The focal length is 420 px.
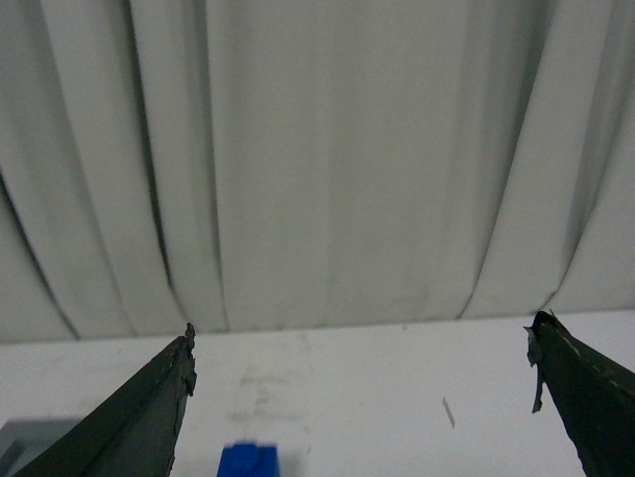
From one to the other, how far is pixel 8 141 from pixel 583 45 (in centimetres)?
58.2

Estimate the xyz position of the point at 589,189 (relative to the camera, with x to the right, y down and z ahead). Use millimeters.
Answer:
(333, -60, 509)

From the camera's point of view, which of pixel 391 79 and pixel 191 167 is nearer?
pixel 391 79

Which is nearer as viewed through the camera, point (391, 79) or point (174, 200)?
point (391, 79)

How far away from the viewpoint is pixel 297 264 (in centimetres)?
52.5

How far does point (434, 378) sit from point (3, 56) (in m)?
0.57

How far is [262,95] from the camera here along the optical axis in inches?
16.60

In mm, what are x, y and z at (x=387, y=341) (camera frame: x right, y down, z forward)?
(95, 141, 566)

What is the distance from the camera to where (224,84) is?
1.347ft

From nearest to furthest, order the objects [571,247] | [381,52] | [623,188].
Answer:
[381,52] < [623,188] < [571,247]

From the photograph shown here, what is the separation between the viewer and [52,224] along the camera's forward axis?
1.539 ft

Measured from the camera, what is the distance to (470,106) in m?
0.45

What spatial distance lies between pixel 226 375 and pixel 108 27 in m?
0.40

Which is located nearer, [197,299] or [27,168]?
[27,168]

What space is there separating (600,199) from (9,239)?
2.305 ft

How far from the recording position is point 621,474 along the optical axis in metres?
0.07

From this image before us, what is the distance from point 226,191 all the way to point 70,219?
0.18 meters

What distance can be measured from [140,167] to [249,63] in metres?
0.16

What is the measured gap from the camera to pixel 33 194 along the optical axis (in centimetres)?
44.6

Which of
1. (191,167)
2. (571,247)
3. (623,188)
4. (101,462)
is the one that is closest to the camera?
(101,462)

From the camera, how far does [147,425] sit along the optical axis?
0.08 meters

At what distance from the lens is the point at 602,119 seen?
0.47 m

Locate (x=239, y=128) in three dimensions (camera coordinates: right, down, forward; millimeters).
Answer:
(-82, -115, 435)
